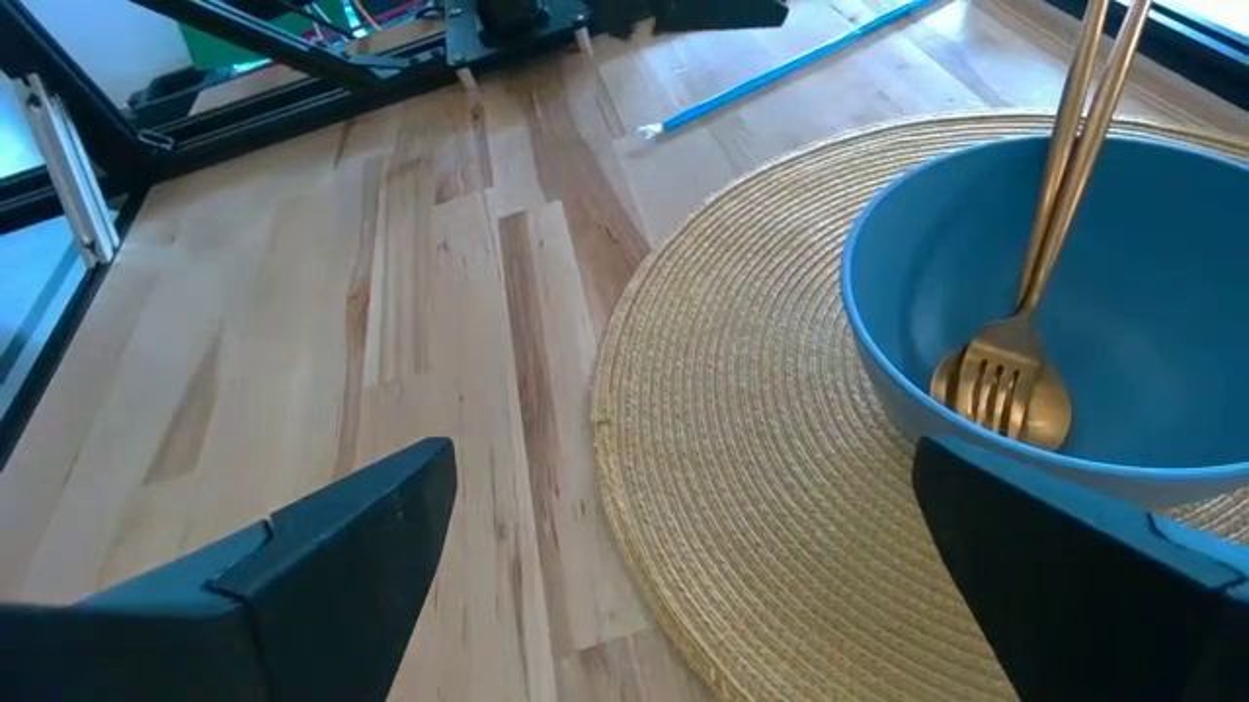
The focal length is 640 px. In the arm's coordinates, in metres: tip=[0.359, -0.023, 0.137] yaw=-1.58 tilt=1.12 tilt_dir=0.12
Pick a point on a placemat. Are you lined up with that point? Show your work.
Placemat: at (787, 568)
Going straight down, the gripper lands at: (773, 686)
Gap right in the image ≈ 0.011 m
Gap up in the image ≈ 0.039 m
Image right, in the arm's axes = (cos(yaw), sin(yaw)) = (cos(-1.58), sin(-1.58)) = (-0.009, -1.000)
Image up, in the arm's axes = (-sin(yaw), cos(yaw)) = (1.000, -0.009)
Move = gap right * image right + gap up * image up = 0.011 * (-0.009, -1.000) + 0.039 * (1.000, -0.009) = (0.039, -0.011) m
Target = tip + move = (0.359, -0.023) + (0.039, -0.011) = (0.398, -0.034) m
Length of the move = sqrt(0.039^2 + (-0.011)^2) = 0.041 m
Lined up (within 0.02 m)? 0.041 >= 0.02, so no
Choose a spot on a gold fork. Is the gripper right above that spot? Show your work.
Gold fork: at (1004, 357)
Going straight down, the gripper lands at: (773, 686)
Gap right in the image ≈ 0.103 m
Gap up in the image ≈ 0.099 m
Image right, in the arm's axes = (cos(yaw), sin(yaw)) = (cos(-1.58), sin(-1.58)) = (-0.009, -1.000)
Image up, in the arm's axes = (-sin(yaw), cos(yaw)) = (1.000, -0.009)
Move = gap right * image right + gap up * image up = 0.103 * (-0.009, -1.000) + 0.099 * (1.000, -0.009) = (0.098, -0.104) m
Target = tip + move = (0.359, -0.023) + (0.098, -0.104) = (0.457, -0.127) m
Length of the move = sqrt(0.098^2 + (-0.104)^2) = 0.143 m
Lined up (within 0.02 m)? 0.143 >= 0.02, so no
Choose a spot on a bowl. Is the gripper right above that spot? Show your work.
Bowl: at (1142, 314)
Going straight down, the gripper lands at: (773, 686)
Gap right in the image ≈ 0.155 m
Gap up in the image ≈ 0.109 m
Image right, in the arm's axes = (cos(yaw), sin(yaw)) = (cos(-1.58), sin(-1.58)) = (-0.009, -1.000)
Image up, in the arm's axes = (-sin(yaw), cos(yaw)) = (1.000, -0.009)
Move = gap right * image right + gap up * image up = 0.155 * (-0.009, -1.000) + 0.109 * (1.000, -0.009) = (0.108, -0.156) m
Target = tip + move = (0.359, -0.023) + (0.108, -0.156) = (0.467, -0.179) m
Length of the move = sqrt(0.108^2 + (-0.156)^2) = 0.190 m
Lined up (within 0.02 m)? 0.190 >= 0.02, so no
